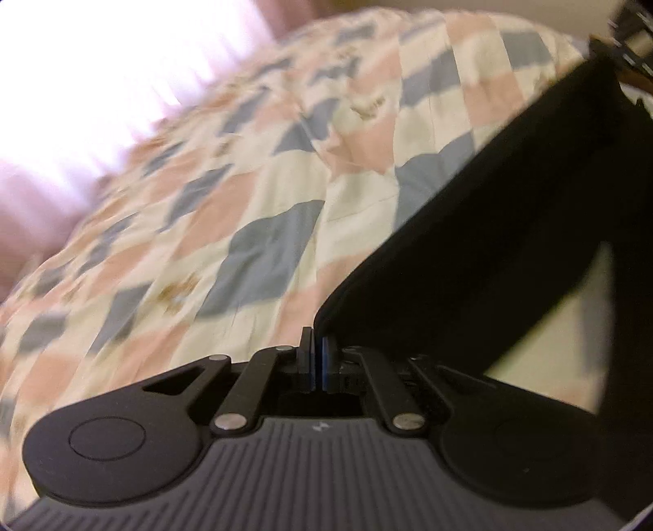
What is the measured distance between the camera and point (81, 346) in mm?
409

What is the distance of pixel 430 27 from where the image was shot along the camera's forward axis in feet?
1.713

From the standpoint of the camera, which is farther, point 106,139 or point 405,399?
point 106,139

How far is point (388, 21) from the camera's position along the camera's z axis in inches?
28.53

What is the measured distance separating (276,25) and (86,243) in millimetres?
1542

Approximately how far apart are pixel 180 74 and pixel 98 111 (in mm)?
449

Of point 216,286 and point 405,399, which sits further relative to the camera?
point 216,286

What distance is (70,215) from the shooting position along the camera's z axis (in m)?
1.124

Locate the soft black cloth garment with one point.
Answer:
[489, 244]

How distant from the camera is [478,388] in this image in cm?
7.2

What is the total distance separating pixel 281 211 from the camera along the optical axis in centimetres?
39.5

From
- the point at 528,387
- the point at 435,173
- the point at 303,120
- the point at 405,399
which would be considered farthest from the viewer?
the point at 303,120

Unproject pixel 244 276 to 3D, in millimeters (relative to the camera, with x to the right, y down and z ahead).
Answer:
(-97, 19, 369)

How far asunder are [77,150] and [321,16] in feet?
5.126

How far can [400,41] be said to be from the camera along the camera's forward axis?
56.2 cm

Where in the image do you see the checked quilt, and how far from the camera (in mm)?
(253,228), 400 mm

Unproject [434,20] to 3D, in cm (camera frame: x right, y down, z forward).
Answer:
(29.1, -62.7, 57.0)

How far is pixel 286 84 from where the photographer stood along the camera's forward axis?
2.178 feet

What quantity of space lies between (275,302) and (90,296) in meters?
0.447
